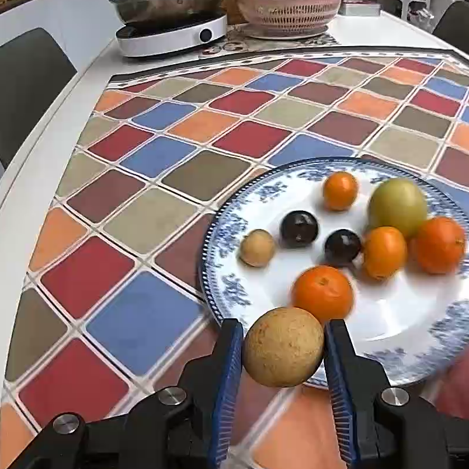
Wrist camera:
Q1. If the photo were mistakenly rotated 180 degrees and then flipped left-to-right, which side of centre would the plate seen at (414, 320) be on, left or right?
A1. right

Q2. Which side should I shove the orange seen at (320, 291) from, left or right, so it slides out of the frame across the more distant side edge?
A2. right

